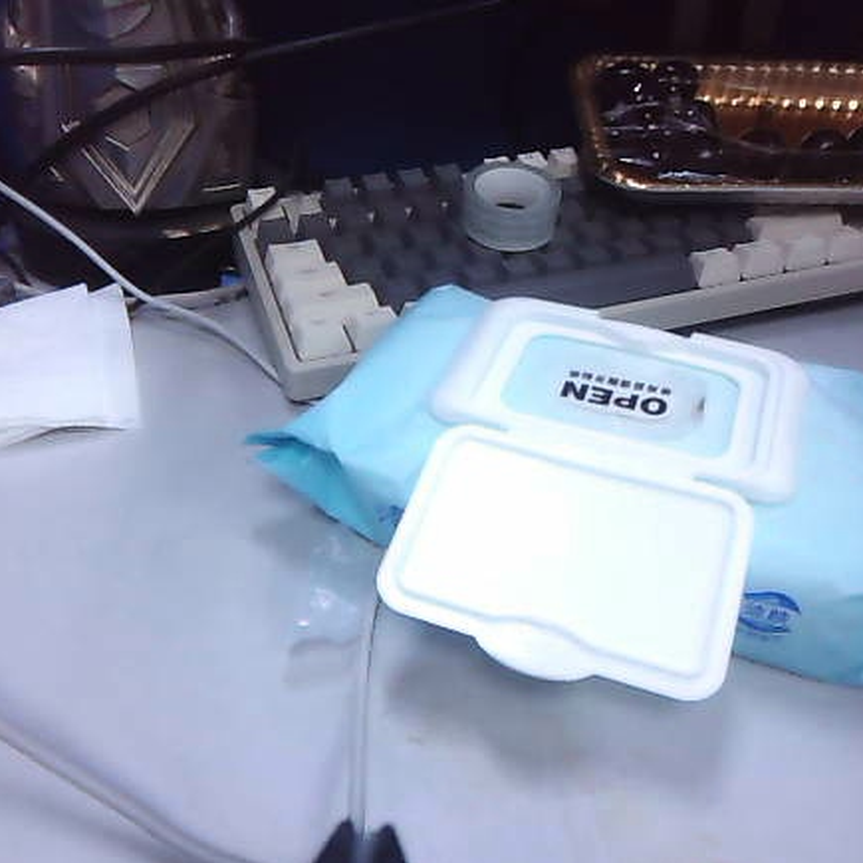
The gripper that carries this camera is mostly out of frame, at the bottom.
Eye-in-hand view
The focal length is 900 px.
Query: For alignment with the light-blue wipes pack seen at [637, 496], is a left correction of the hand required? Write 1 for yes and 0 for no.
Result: 0
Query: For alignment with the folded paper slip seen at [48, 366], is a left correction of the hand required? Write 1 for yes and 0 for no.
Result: 1
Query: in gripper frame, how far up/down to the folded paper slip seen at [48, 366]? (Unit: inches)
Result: Move the gripper 2.0 in down.
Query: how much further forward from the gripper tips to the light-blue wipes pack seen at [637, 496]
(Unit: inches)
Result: Still 5.6 in.
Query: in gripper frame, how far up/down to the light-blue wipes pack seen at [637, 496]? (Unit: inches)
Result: Move the gripper 1.6 in down.
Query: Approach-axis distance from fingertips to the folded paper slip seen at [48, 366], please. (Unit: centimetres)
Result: About 26.1 cm.
